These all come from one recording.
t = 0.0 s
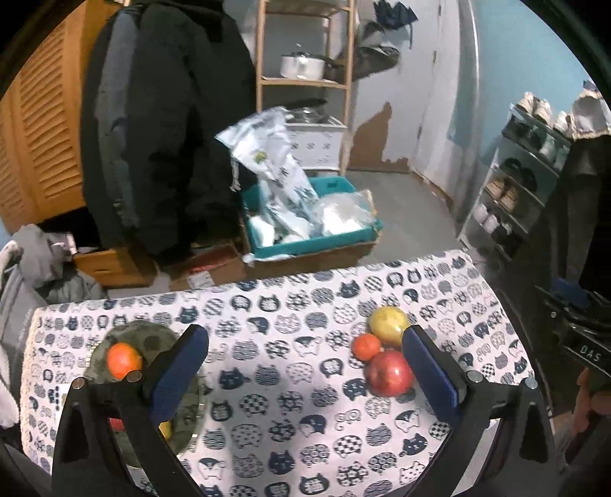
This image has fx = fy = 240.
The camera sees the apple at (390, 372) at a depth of 28 centimeters.
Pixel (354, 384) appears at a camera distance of 32 centimeters.
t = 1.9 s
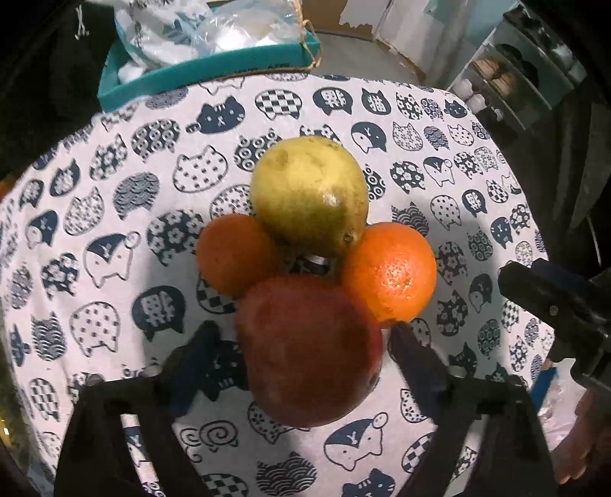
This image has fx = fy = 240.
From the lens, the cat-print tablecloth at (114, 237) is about 12 centimeters away.
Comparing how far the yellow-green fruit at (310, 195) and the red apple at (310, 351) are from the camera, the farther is the yellow-green fruit.
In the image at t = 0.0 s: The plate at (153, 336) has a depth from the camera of 34 centimeters.
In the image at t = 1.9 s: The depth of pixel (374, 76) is 87 centimeters.
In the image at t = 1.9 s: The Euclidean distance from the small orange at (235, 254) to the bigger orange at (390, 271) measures 8 centimeters.
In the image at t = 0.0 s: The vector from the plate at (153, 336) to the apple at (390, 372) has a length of 39 centimeters.
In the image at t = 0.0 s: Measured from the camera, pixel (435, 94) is 123 centimeters away.
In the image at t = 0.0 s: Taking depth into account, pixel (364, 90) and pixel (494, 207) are 110 centimeters apart.
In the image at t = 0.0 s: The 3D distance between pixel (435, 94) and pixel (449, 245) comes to 117 centimeters.
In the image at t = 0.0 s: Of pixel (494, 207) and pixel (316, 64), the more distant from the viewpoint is pixel (494, 207).
